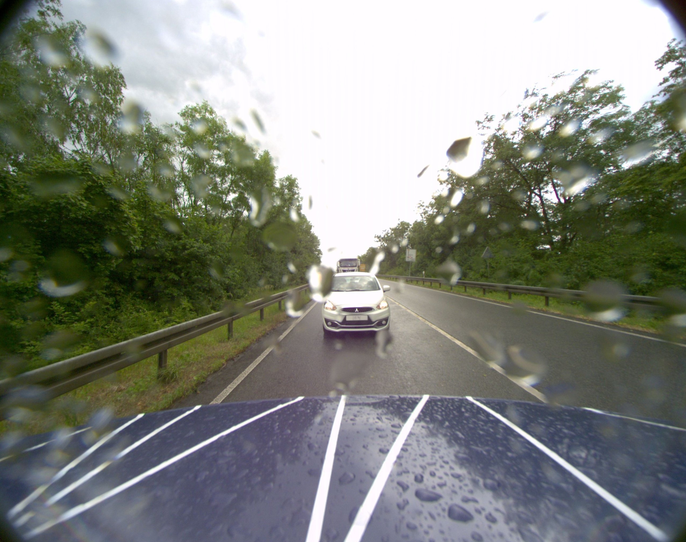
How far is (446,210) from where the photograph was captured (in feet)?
57.8

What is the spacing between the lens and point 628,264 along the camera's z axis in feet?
28.4

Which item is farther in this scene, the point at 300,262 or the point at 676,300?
the point at 300,262

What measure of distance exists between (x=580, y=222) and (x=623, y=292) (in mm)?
8416

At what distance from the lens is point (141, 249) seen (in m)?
7.63

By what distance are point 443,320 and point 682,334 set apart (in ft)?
16.6

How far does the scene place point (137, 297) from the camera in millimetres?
8140

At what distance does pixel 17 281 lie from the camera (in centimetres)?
514

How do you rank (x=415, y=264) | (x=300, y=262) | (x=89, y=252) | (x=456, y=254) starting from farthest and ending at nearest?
(x=415, y=264)
(x=300, y=262)
(x=456, y=254)
(x=89, y=252)

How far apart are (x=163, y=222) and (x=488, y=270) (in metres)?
18.0

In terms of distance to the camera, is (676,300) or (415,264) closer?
(676,300)

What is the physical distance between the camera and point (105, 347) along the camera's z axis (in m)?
5.52

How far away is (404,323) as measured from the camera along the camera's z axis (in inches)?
297

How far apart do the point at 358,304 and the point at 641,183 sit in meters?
11.6

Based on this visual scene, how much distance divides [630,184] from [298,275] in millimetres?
25480

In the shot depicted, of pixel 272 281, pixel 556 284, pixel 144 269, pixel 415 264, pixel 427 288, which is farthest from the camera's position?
pixel 415 264

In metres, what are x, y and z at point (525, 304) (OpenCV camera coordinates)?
(7.76, 1.42, 10.24)

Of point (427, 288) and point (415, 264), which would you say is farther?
point (415, 264)

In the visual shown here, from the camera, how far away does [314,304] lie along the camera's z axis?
1255cm

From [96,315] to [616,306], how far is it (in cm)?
1364

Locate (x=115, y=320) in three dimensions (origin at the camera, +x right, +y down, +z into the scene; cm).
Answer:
(-658, 143, 706)

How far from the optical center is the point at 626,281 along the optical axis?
8.34 metres

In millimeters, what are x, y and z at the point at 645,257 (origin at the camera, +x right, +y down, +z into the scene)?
(9736, -443, 7757)
